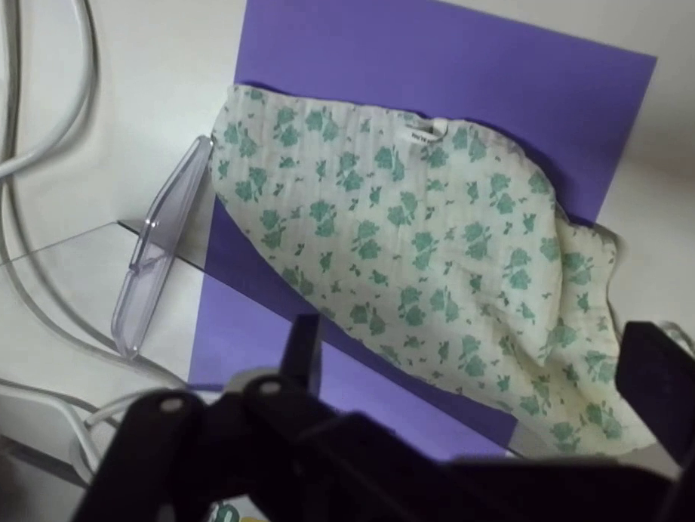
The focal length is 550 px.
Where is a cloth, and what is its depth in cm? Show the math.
Position in the image: (391, 205)
Edge pixels: (391, 363), (506, 138)
Apparent span = √((506 - 391)² + (363 - 138)²) = 253 px
True span ≈ 17.0 cm
Depth = focal length · true span / apparent span = 550 · 17.0 / 253 = 37.0 cm
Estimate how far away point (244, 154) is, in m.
0.380
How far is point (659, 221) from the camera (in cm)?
35.6
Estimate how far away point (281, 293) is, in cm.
41.7
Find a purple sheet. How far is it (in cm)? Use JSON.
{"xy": [428, 57], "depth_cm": 35.4}
